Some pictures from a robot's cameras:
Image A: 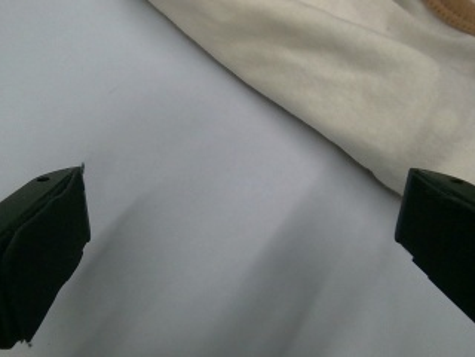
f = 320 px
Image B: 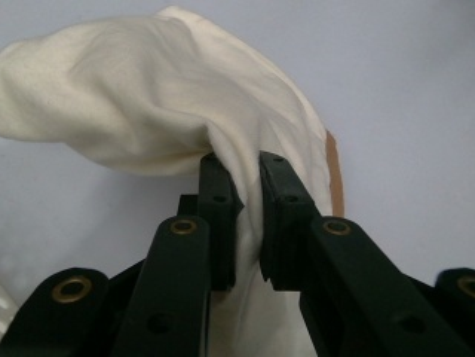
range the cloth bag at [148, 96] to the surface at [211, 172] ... 3.2 centimetres
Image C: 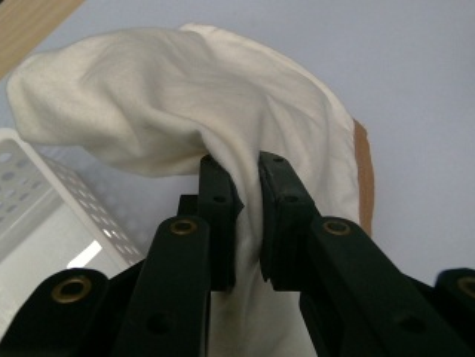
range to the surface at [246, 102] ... 11.8 centimetres
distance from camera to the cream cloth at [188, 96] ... 11.0 centimetres
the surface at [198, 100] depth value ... 10.9 centimetres
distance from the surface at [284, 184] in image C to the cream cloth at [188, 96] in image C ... 4.7 centimetres
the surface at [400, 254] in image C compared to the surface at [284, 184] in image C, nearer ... The surface at [284, 184] in image C
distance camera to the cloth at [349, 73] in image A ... 12.5 centimetres
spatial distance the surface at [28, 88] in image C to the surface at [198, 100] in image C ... 5.7 centimetres
